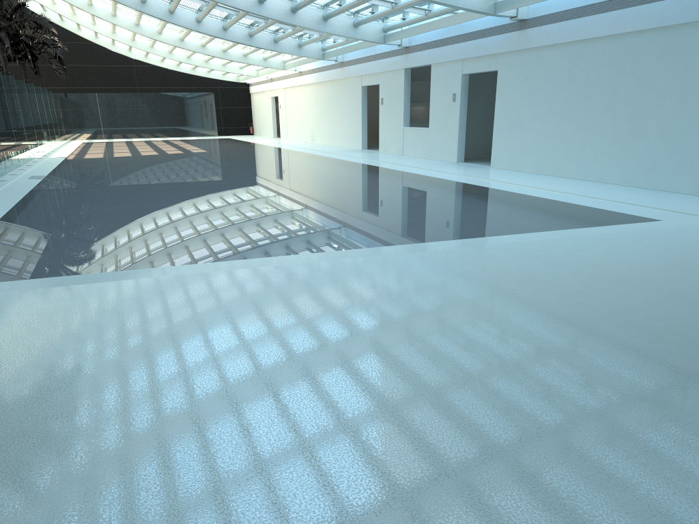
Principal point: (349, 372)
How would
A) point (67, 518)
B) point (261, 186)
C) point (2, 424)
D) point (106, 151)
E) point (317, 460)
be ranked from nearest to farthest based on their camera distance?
point (67, 518) < point (317, 460) < point (2, 424) < point (261, 186) < point (106, 151)

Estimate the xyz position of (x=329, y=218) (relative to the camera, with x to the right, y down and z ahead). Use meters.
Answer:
(-0.29, -2.24, 8.65)

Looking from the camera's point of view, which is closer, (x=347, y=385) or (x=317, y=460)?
(x=317, y=460)

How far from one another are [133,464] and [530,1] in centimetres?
1297

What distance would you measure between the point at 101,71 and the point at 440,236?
124ft

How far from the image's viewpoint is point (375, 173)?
14820 mm

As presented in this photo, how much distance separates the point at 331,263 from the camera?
5.89m

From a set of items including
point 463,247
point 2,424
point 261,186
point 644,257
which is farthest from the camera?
point 261,186

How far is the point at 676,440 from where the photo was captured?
2673 mm

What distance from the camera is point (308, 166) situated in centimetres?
1697

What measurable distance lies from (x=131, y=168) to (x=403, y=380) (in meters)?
16.5

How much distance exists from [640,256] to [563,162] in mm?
7852

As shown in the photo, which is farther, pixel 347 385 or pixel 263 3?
pixel 263 3

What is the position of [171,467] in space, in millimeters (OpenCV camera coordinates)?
(-756, 404, 2529)

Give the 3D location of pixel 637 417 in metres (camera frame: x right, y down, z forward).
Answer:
(1.39, 0.22, 2.87)

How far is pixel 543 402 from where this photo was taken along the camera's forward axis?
120 inches

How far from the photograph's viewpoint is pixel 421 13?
1547cm

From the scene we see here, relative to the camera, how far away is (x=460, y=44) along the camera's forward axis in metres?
15.8

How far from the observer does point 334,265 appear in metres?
5.83

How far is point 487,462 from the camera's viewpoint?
8.30 ft

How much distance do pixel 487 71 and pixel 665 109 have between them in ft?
19.5

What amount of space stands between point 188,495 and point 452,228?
6285 mm

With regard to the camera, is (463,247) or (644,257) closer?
(644,257)
